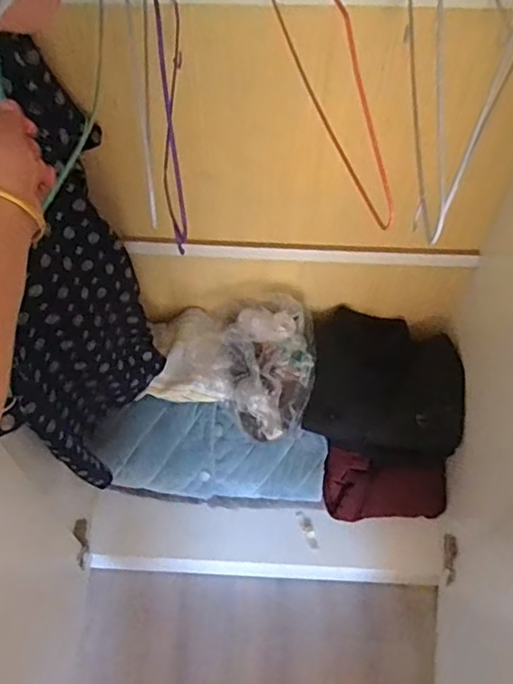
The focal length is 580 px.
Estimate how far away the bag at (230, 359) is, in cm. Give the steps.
Endpoints: (147, 386), (313, 386)
Actual size: about 33.1 cm
Apparent size = 313 - 147 = 166 px
Distance = focal length * actual size / apparent size = 580 * 33.1 / 166 = 115.7 cm
